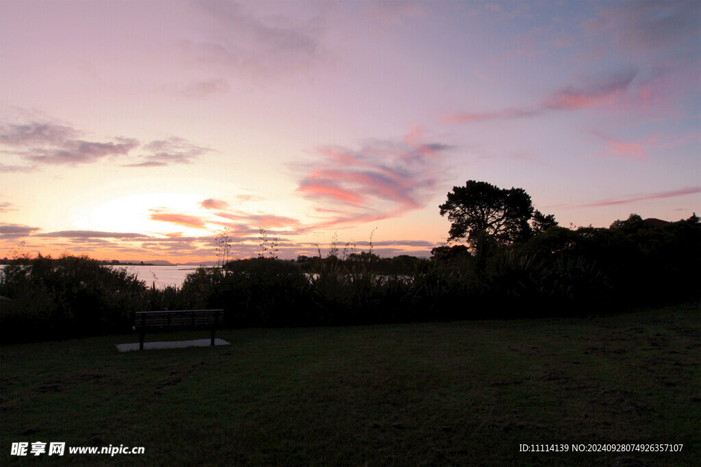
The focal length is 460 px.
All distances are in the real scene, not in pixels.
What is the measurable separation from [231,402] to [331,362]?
2.15m

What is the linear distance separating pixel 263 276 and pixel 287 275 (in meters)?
0.65

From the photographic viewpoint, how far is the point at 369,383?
5.41 metres

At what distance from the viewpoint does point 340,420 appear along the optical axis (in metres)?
4.23

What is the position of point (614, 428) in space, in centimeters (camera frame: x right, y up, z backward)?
(235, -174, -408)

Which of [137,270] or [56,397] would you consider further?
[137,270]

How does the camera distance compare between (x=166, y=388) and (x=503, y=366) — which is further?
(x=503, y=366)

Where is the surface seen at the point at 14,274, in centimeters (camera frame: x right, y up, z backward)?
(-817, -101, -1110)

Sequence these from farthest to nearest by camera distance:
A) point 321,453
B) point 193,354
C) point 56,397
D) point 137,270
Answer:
point 137,270, point 193,354, point 56,397, point 321,453

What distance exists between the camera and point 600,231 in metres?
17.0

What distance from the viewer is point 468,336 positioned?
30.3 feet

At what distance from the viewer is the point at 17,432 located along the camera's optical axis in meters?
3.89

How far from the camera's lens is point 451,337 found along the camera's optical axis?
905 cm

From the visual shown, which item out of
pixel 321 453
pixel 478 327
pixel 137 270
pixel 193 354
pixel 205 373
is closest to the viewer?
pixel 321 453

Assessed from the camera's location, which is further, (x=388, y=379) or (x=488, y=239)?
(x=488, y=239)

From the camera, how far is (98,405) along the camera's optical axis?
15.2ft

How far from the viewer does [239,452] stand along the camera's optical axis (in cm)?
357

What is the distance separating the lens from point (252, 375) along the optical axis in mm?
5824

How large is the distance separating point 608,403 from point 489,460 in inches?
79.3

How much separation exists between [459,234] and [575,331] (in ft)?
96.8

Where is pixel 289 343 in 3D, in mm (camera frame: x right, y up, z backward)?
(-1130, -2049, -8523)

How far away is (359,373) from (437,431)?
2.04 m

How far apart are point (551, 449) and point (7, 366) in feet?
22.7
